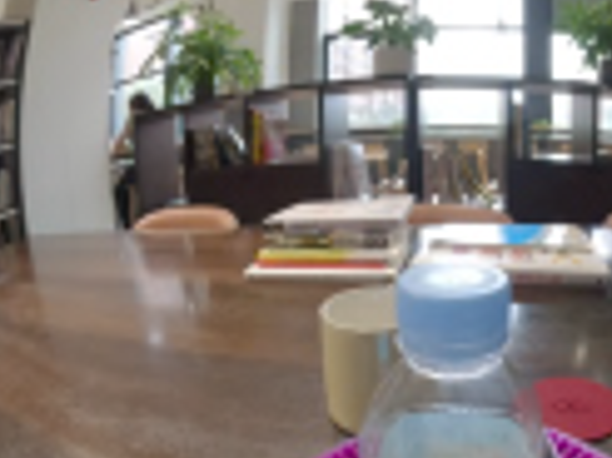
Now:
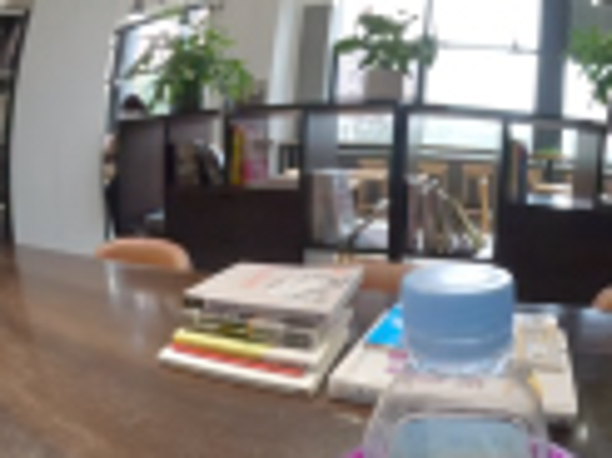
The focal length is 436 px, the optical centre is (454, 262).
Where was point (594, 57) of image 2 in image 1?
[581, 27]
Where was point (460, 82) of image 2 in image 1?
[450, 59]
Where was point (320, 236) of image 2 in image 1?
hidden
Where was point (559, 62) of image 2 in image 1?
[545, 36]
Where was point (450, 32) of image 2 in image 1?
[436, 14]
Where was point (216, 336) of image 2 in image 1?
[299, 249]
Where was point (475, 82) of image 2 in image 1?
[464, 62]
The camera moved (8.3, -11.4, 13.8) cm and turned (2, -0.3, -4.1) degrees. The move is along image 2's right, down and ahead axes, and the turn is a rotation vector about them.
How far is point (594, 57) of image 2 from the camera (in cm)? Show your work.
Match in image 1: (581, 27)
Lens distortion: too large to triangulate
Depth by eye ≈ 164.2 cm
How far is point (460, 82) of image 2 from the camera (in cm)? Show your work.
Match in image 1: (450, 59)
Lens distortion: too large to triangulate
Depth by eye ≈ 570.1 cm
